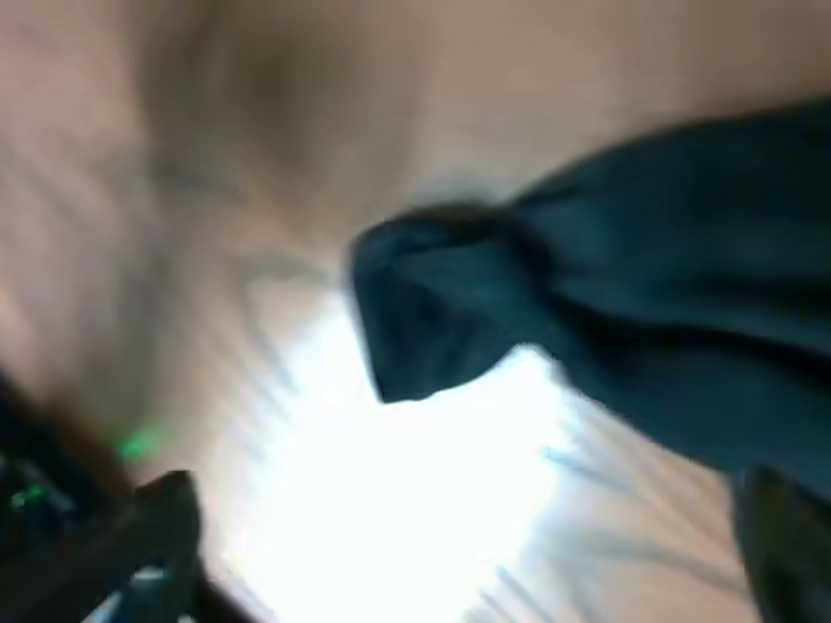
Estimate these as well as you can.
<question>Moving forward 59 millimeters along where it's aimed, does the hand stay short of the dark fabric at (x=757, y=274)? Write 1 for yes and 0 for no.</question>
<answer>1</answer>
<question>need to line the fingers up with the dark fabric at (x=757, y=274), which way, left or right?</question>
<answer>right</answer>
